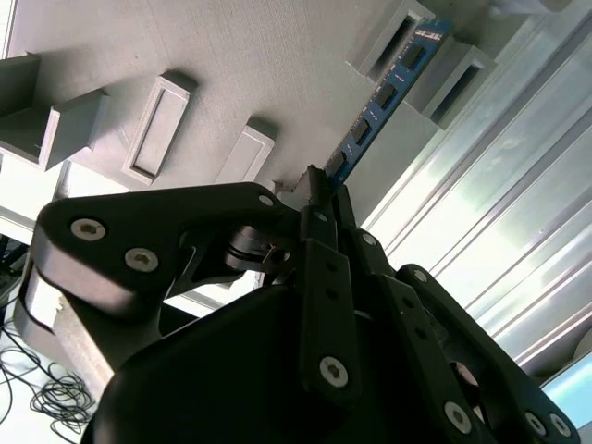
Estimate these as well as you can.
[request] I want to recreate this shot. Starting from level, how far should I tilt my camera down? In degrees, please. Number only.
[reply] 59
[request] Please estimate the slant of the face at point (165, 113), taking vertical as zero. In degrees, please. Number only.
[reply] 86
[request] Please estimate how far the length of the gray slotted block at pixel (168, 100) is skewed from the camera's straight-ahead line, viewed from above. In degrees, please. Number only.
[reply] 33
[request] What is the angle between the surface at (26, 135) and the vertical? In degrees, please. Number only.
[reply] 5
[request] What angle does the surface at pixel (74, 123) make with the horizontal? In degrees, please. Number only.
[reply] 88
